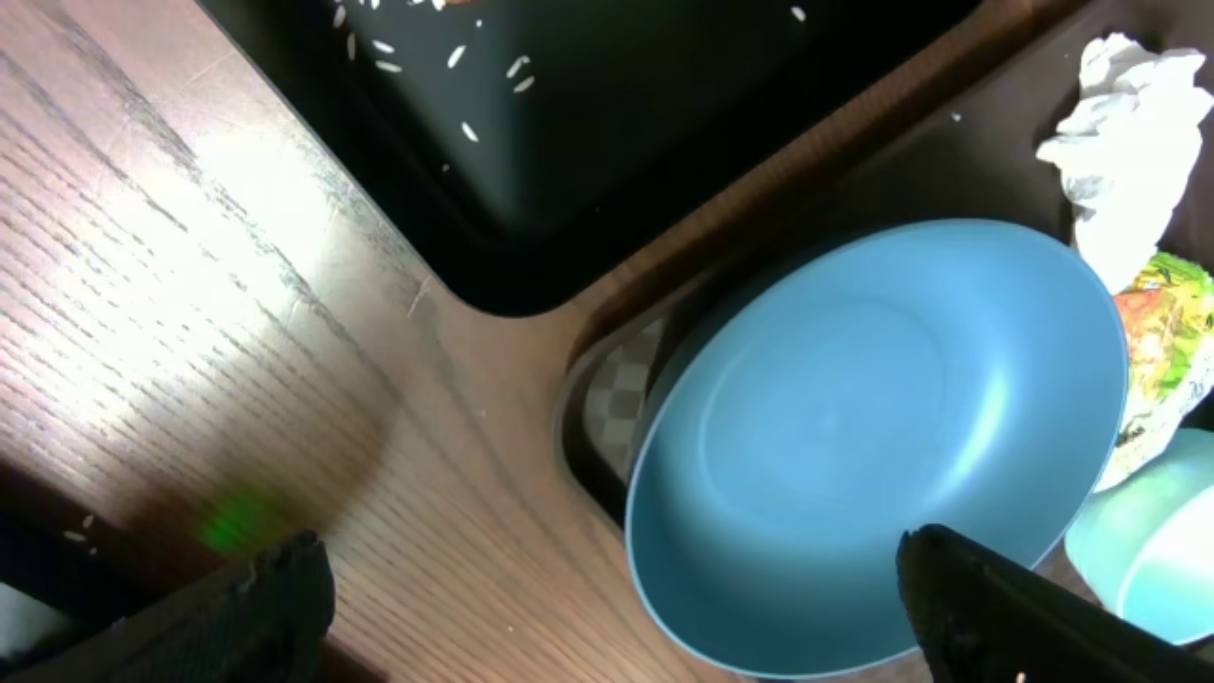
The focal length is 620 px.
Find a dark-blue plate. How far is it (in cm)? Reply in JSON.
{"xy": [873, 437], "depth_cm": 27.6}
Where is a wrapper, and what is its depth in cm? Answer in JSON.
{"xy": [1167, 351], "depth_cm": 25.5}
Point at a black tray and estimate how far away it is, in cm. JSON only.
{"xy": [568, 171], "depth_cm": 20.4}
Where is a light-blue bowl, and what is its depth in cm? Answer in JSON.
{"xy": [1158, 541], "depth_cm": 28.0}
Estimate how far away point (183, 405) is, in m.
0.212
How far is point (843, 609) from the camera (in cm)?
28.4
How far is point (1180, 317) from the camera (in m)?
0.252
